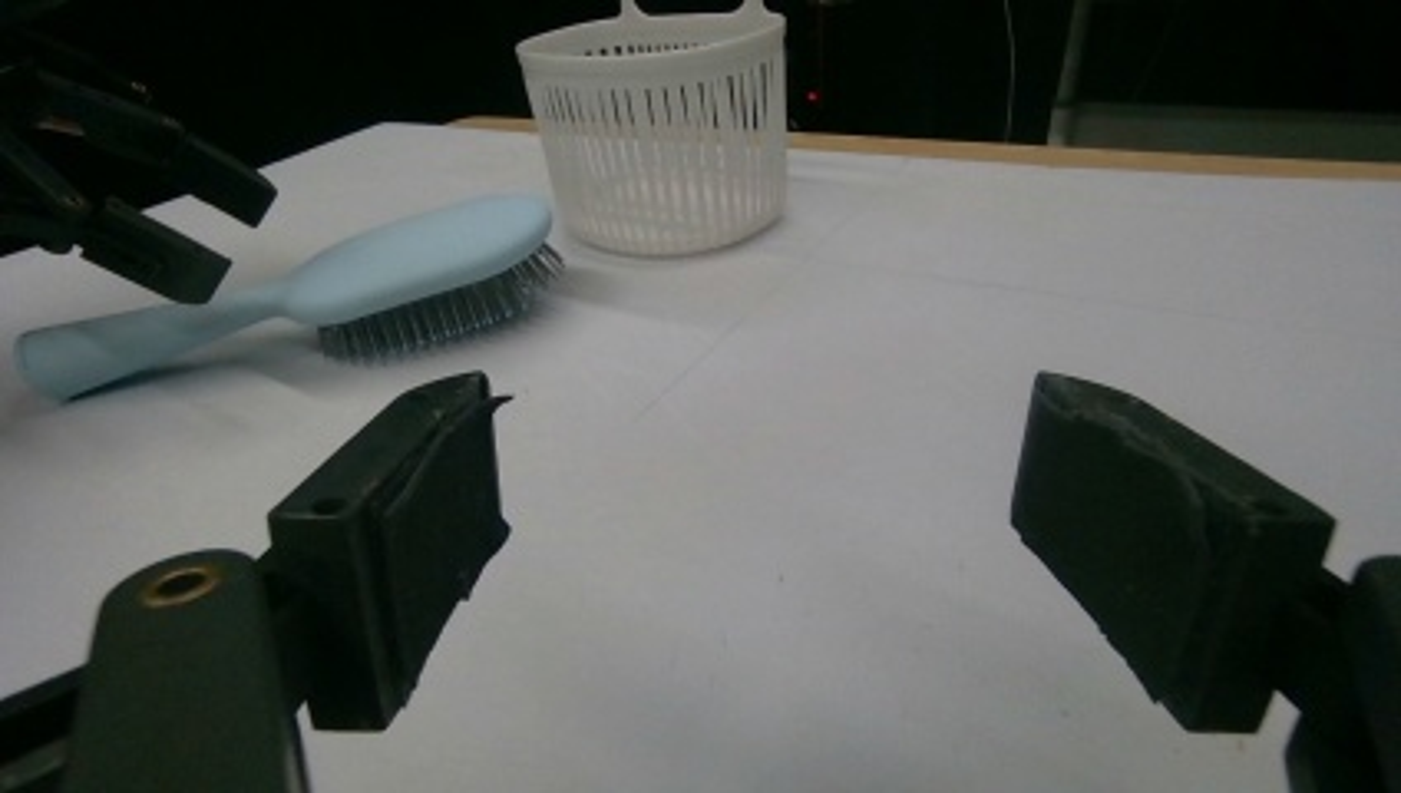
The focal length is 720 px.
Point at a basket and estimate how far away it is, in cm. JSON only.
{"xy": [655, 140], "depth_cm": 31.3}
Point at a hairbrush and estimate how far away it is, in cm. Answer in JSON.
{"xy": [305, 295], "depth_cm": 28.2}
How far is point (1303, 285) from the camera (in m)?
0.268
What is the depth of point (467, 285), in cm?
29.9
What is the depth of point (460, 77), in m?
1.489
